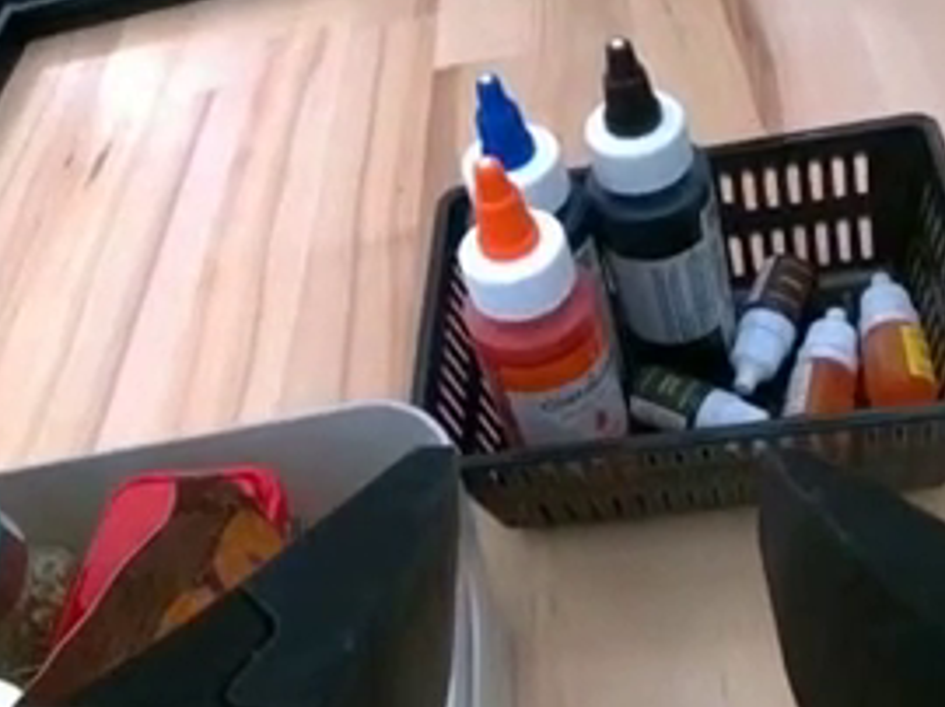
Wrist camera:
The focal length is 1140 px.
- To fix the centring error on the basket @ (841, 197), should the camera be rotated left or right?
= right
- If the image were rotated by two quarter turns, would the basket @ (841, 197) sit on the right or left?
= left
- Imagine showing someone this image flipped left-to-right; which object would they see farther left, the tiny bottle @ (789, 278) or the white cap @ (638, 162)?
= the tiny bottle
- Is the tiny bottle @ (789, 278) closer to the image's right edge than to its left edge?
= yes
